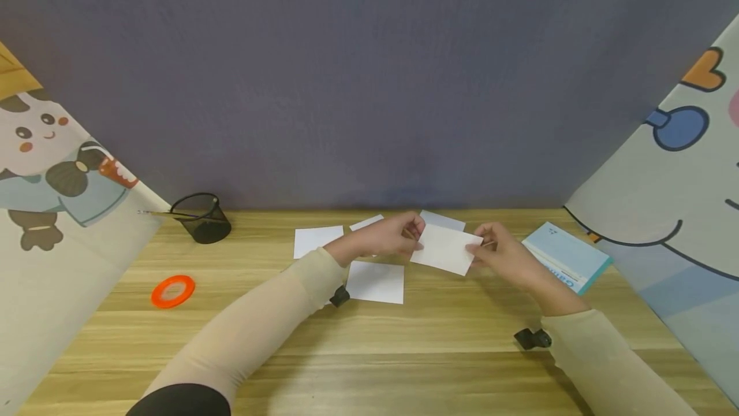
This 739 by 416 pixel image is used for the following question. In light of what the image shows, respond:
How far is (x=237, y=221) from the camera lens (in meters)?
0.629

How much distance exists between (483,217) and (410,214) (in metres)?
0.281

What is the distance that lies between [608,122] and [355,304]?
0.592 m

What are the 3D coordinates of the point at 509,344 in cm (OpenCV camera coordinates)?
(23.4, 24.8, 44.0)

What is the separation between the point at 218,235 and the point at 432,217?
1.653 ft

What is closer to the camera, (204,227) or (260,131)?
(260,131)

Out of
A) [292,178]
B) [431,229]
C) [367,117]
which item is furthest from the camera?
[292,178]

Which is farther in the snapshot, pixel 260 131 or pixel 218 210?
pixel 218 210

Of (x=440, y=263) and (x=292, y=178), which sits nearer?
(x=440, y=263)

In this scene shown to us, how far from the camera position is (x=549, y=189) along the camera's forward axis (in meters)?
0.647

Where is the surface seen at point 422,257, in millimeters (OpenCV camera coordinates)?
(103, 102, 496)

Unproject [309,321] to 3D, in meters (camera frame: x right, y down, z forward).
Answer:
(-0.100, 0.219, 0.468)

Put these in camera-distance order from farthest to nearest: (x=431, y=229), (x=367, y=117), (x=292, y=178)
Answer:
(x=292, y=178) > (x=431, y=229) > (x=367, y=117)

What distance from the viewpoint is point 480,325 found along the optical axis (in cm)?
46.4

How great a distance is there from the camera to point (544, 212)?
2.257 ft

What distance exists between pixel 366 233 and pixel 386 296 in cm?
16.2

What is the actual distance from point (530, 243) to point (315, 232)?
488 mm

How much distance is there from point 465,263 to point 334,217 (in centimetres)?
30.4

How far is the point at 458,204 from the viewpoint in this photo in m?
0.669

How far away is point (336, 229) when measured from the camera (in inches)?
24.85

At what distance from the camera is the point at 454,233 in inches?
19.33

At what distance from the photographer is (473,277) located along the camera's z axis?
0.534 metres

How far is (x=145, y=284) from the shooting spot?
0.519 metres
